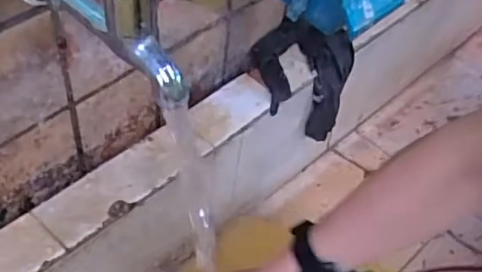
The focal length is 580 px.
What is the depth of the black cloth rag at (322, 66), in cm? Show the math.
Edges: (343, 29), (309, 138)
Actual size ≈ 13.9 cm
Size in the image = sqrt((343 - 309)^2 + (138 - 29)^2) = 114 px
Distance from the camera = focal length * actual size / size in the image = 580 * 13.9 / 114 = 70.7 cm
